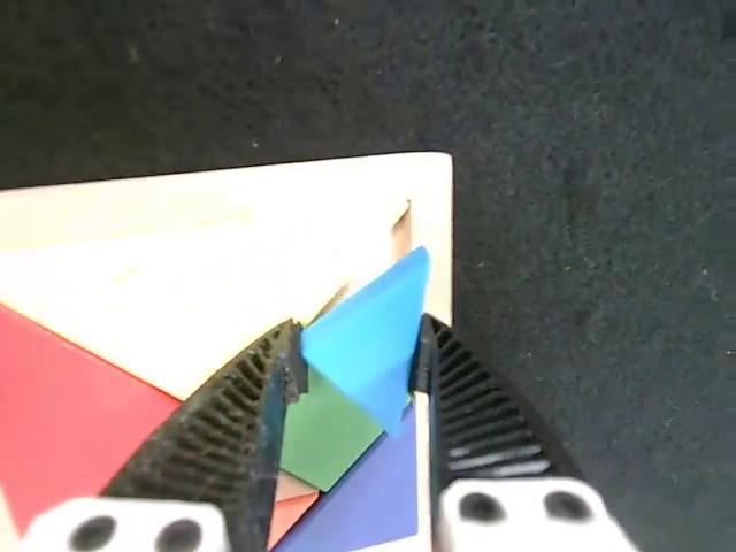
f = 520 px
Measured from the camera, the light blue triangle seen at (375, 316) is 11.6 centimeters away.
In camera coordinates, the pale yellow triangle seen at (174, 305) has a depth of 12.4 centimeters.
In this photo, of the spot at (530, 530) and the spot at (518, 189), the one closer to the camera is the spot at (530, 530).
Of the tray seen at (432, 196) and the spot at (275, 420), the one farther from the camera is the tray seen at (432, 196).
